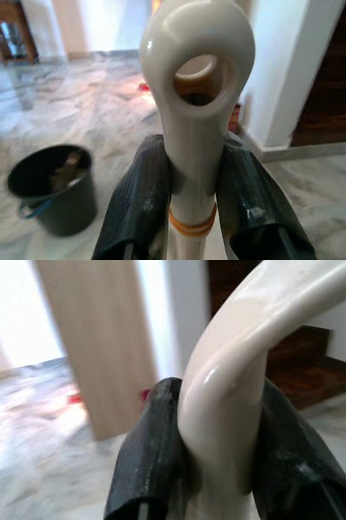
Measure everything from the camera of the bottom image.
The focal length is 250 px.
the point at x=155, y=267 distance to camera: 89.5cm
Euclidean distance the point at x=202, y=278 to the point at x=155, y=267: 17.8cm
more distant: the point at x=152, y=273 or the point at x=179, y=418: The point at x=152, y=273
